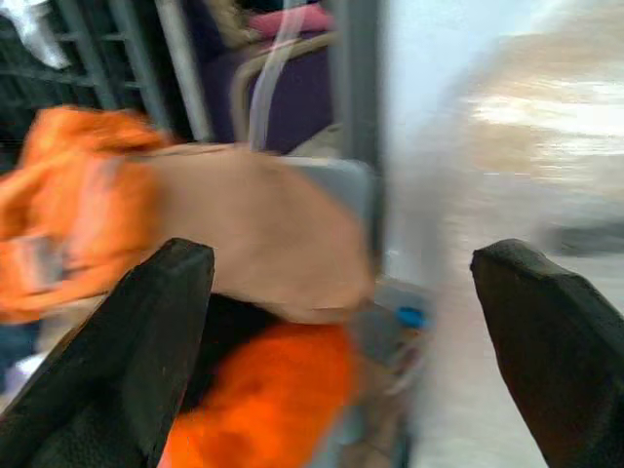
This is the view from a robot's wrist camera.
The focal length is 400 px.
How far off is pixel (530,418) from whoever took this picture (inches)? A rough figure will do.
3in from the camera.
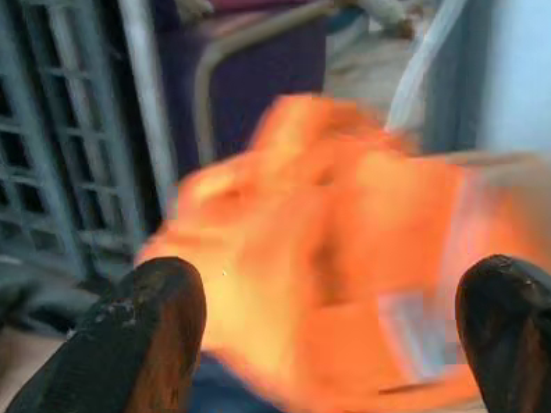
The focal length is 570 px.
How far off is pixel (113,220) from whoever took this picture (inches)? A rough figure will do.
53in from the camera.
